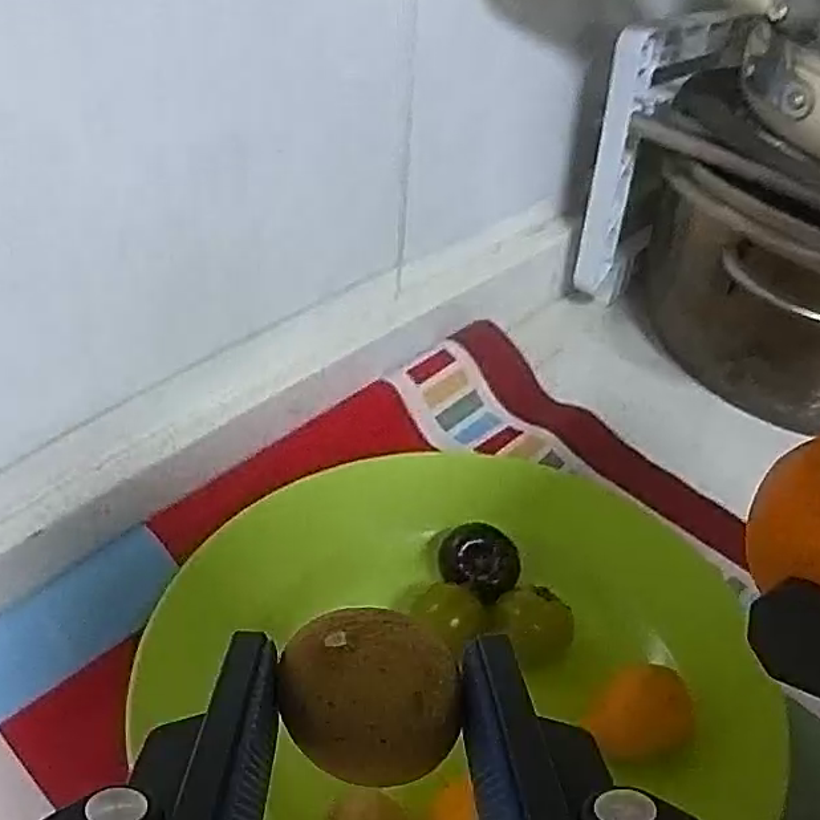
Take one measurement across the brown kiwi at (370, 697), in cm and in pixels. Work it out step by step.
Actual span ≈ 2.6 cm
Opposite edges: (370, 608), (370, 786)
Span in pixels = 786 - 608 = 178 px
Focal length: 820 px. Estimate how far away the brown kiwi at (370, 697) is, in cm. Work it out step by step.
Distance = focal length · actual span / span in pixels = 820 · 2.6 / 178 = 12.0 cm
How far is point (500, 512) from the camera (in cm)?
32.1
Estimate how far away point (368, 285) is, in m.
0.362
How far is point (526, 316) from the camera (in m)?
0.445
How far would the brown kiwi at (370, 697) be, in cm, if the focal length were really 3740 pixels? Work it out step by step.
Distance = focal length · actual span / span in pixels = 3740 · 2.6 / 178 = 54.6 cm
